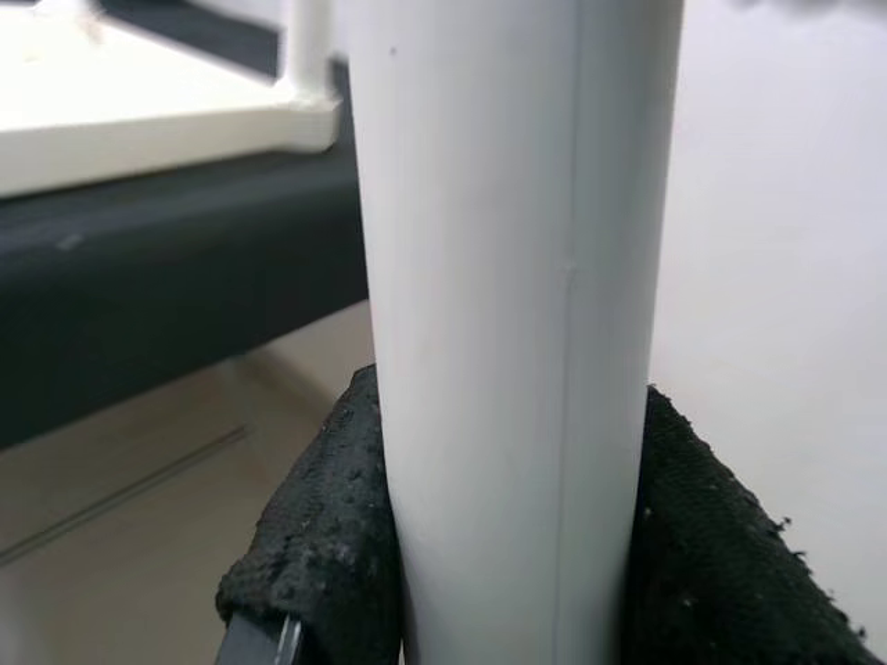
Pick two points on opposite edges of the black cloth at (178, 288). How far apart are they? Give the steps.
Physical size ≈ 10.7 cm
Endpoints: (145, 176), (201, 366)
Apparent size = √((201 - 145)² + (366 - 176)²) = 198 px
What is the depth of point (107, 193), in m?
0.283
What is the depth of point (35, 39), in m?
0.462
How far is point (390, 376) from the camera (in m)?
0.062
